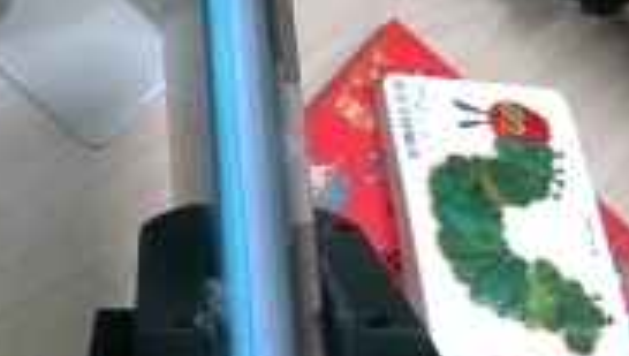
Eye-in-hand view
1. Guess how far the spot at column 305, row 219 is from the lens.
~3.3 inches
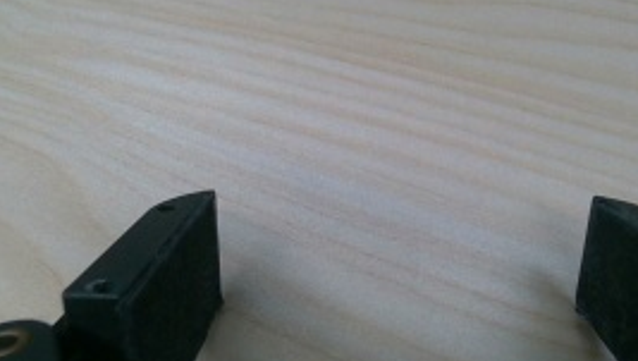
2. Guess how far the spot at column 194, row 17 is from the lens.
~5.7 inches
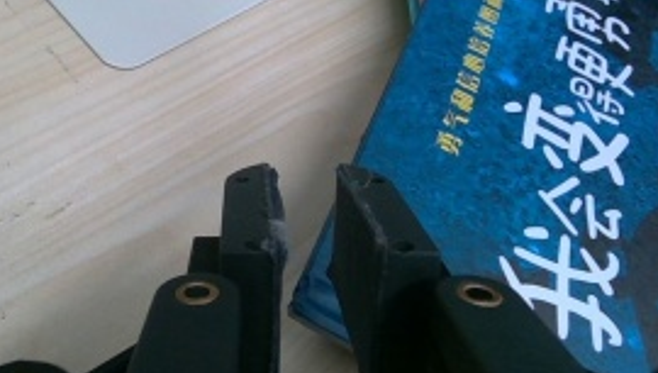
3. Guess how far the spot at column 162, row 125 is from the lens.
~6.9 inches
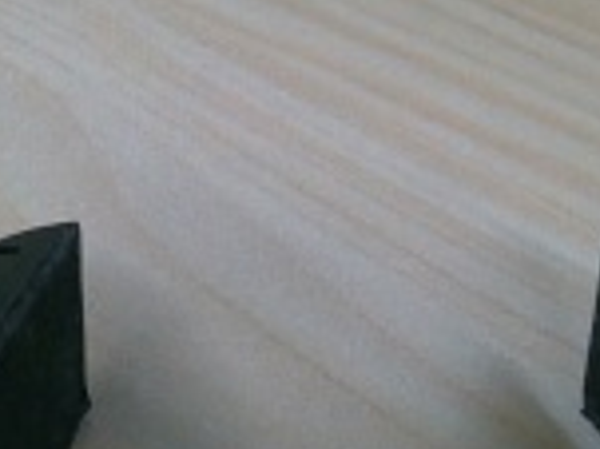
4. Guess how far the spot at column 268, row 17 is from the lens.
~5.4 inches
